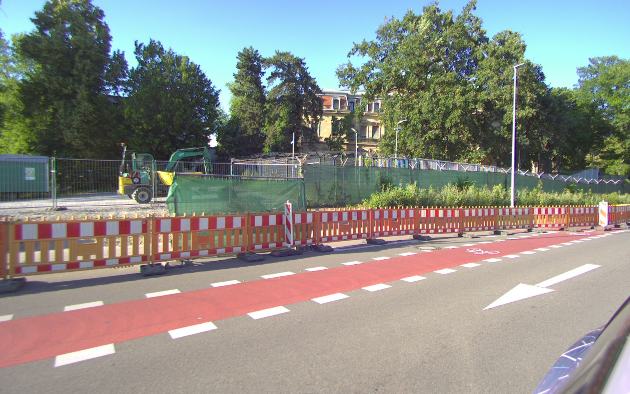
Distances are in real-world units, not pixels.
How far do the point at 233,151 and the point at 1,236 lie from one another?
170ft

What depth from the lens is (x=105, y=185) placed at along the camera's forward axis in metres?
27.5

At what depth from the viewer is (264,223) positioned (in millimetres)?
8218

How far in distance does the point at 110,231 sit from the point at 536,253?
9904 millimetres

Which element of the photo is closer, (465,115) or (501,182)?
(501,182)

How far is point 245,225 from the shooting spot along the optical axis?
797cm

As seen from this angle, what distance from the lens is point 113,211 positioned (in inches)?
505

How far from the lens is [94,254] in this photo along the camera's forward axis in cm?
755

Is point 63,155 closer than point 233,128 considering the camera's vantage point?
Yes

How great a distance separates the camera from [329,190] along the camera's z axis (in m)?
16.0

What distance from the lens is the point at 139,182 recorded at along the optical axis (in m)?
16.0

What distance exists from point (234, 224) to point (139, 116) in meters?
22.6

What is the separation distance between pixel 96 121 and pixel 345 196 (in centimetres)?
2425

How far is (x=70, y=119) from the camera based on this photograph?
25783mm

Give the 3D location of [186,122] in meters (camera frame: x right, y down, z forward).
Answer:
(-11.19, -6.16, 29.34)

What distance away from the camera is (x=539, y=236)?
473 inches

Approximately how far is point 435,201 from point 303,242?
34.1 feet

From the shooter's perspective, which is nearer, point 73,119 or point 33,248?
point 33,248

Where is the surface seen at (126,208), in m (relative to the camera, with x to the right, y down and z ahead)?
(-7.44, 0.59, 13.17)

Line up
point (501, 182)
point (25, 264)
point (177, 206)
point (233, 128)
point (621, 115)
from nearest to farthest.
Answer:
point (25, 264) → point (177, 206) → point (501, 182) → point (621, 115) → point (233, 128)

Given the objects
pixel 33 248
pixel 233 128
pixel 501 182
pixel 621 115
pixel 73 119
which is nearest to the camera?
pixel 33 248

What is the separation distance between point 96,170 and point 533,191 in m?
33.9

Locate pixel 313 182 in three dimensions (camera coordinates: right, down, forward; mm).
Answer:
(125, -502, 15437)
